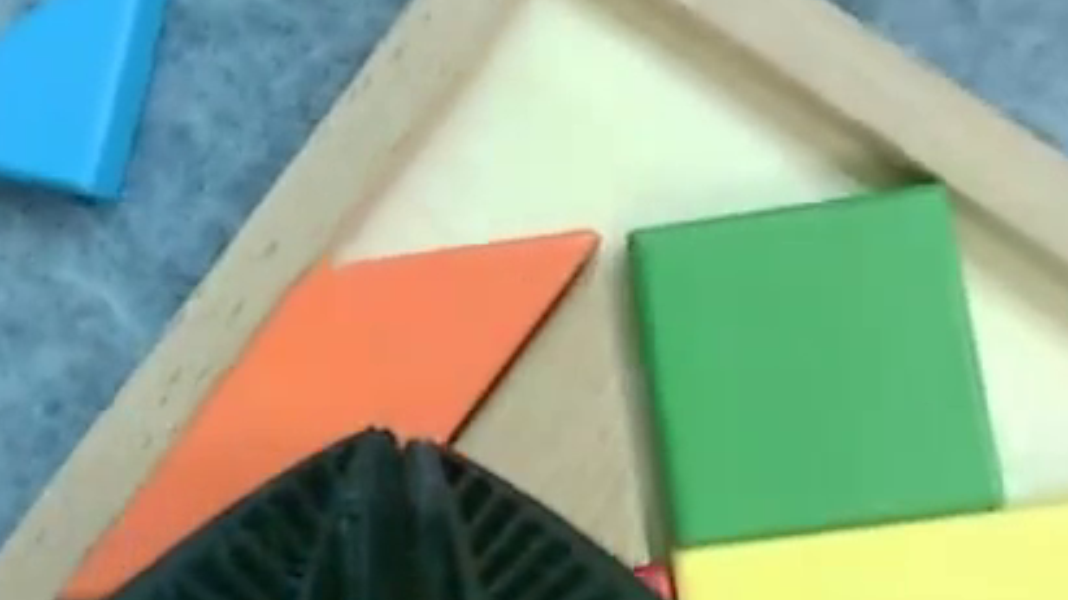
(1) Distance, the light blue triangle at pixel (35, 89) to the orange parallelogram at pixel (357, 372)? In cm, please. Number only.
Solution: 5.2
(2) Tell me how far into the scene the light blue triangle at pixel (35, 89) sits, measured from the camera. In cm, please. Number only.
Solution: 14.1
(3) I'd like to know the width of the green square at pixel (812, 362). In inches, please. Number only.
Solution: 1.4
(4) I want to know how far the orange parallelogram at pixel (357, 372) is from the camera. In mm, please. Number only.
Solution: 133
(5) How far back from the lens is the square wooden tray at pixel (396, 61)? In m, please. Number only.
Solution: 0.137
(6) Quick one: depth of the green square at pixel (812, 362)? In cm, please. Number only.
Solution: 12.6
